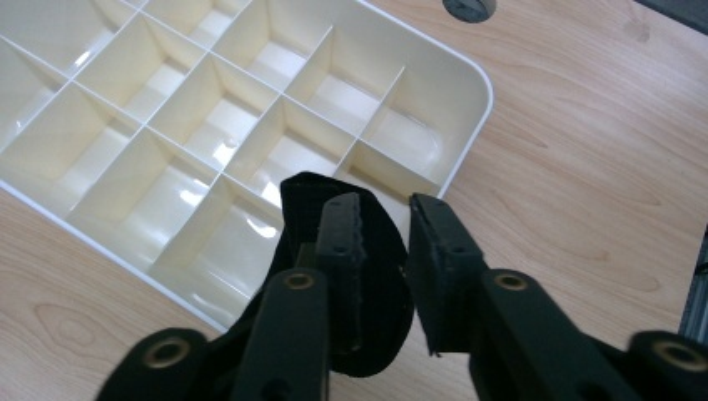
Which is farther out, the surface at (x=688, y=293) or the tray seen at (x=476, y=92)?
=> The surface at (x=688, y=293).
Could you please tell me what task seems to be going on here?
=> A gripper seems to be placing a black item into a compartment tray or picking it up from there.
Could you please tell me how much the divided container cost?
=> Sorry, the photo can't show that.
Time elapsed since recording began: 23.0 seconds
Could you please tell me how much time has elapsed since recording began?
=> The elapsed time since recording began is 23.0 seconds.
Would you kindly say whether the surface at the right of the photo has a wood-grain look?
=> Yes, it does.
